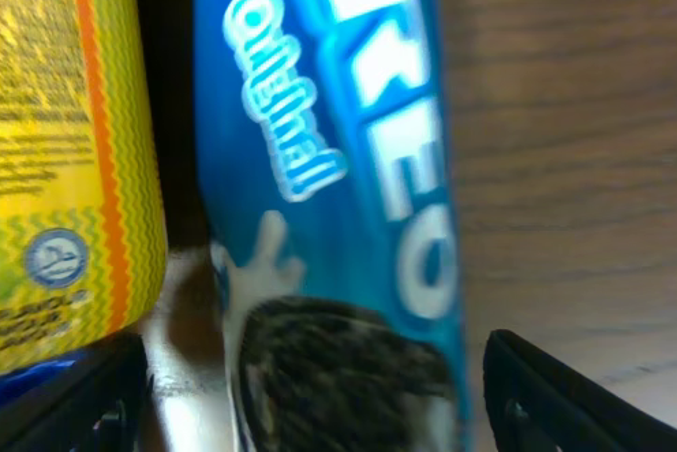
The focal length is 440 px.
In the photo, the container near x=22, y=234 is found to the left of the gripper.
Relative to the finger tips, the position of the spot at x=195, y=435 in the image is lower.
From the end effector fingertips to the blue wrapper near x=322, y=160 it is 5.1 cm.
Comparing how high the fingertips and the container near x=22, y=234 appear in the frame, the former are lower.
